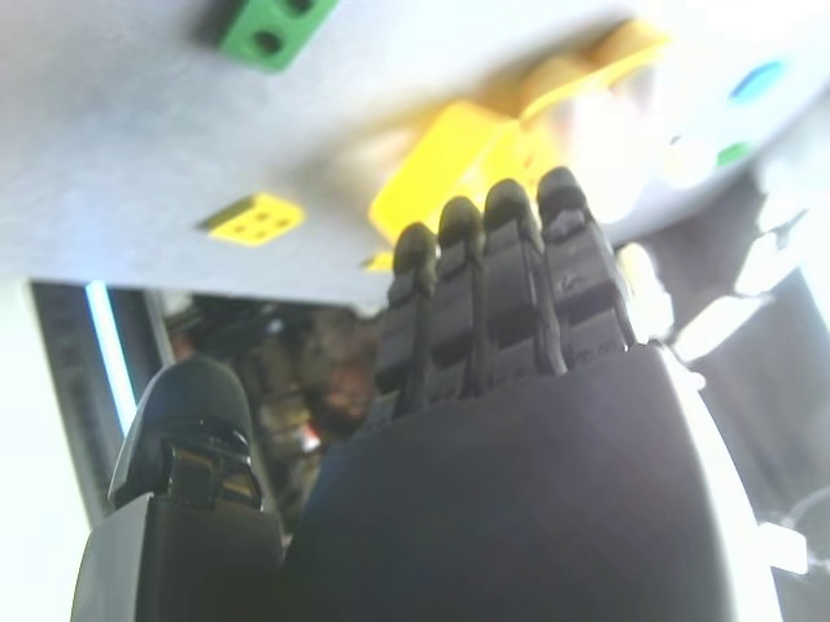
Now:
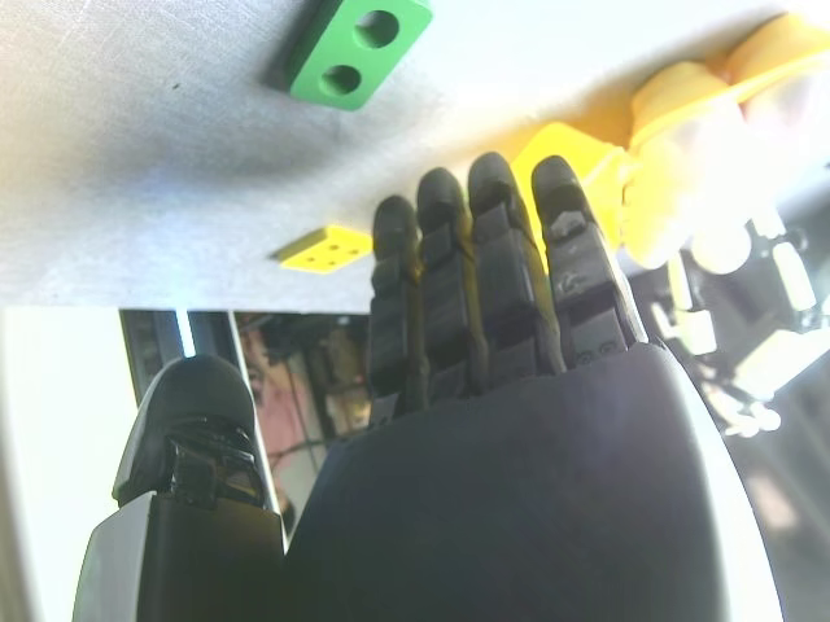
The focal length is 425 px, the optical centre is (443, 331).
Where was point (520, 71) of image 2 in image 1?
[424, 49]
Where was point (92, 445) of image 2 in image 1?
[4, 439]
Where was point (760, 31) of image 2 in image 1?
[621, 28]
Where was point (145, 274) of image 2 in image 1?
[69, 238]
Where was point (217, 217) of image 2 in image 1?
[145, 177]
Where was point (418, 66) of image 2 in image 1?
[334, 36]
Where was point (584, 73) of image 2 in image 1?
[479, 55]
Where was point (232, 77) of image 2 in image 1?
[166, 32]
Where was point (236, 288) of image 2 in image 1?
[163, 261]
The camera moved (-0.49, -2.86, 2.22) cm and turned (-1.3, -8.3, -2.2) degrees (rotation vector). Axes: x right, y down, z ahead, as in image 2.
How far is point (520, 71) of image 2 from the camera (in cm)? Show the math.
In image 1: (424, 49)
Lens distortion: small
Without the rotation = (424, 49) rotated by (1.3, 8.3, 2.2) degrees = (497, 34)
Shift in y = 34 - 71 = -37 px
Pixels from centre = 34 - 331 = -297 px
Depth = (focal length * move down - pixels from centre * move ahead) / shift = (425 * (-2.86) - (-297) * 2.22) / (-37) = (-1215.5 - (-659.34)) / (-37) = -556.16 / (-37) = 15.0 cm
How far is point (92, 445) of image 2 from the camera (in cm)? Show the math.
In image 1: (4, 439)
Lens distortion: too large to triangulate
Estimated depth ~ 33.2 cm
